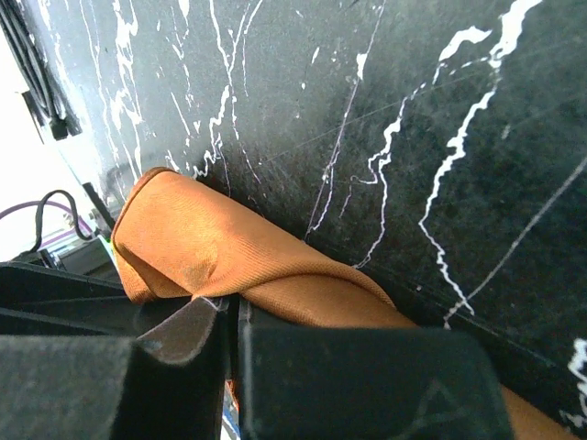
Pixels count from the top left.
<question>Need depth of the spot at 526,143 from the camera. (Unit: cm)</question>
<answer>I'd say 6.1 cm.</answer>
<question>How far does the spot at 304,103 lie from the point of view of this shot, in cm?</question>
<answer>It's roughly 9.4 cm from the lens.</answer>
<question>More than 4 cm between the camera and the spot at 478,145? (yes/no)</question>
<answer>Yes.</answer>
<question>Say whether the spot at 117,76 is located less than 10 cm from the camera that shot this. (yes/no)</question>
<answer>No.</answer>
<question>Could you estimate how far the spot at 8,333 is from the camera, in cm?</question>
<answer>Depth: 11.9 cm.</answer>
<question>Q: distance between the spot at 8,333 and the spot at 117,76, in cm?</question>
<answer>They're about 13.1 cm apart.</answer>
